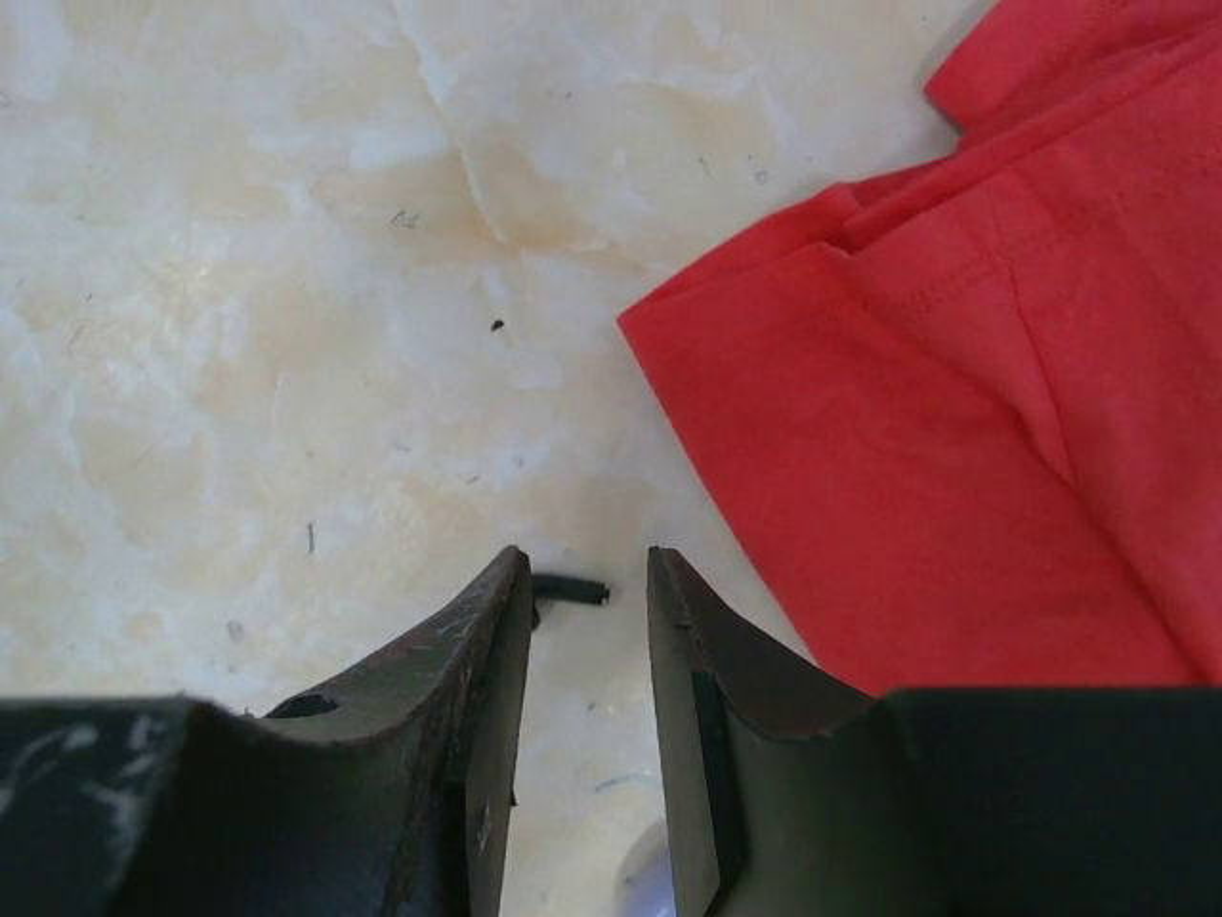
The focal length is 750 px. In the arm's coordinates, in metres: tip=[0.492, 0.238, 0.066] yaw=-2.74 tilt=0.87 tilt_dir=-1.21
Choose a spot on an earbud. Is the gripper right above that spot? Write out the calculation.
Earbud: pixel (571, 593)
Where the gripper would land: (585, 543)
Gap right in the image: about -0.003 m
Gap up in the image: about -0.013 m
Image right, in the arm's axes = (cos(yaw), sin(yaw)) = (cos(-2.74), sin(-2.74)) = (-0.920, -0.391)
Image up, in the arm's axes = (-sin(yaw), cos(yaw)) = (0.391, -0.920)
Move = gap right * image right + gap up * image up = -0.003 * (-0.920, -0.391) + (-0.013) * (0.391, -0.920) = (-0.002, 0.013) m
New position = tip + move = (0.492, 0.238) + (-0.002, 0.013) = (0.490, 0.251) m
Distance to move = sqrt((-0.002)^2 + 0.013^2) = 0.013 m
Lined up (within 0.02 m)? 0.013 < 0.02, so yes
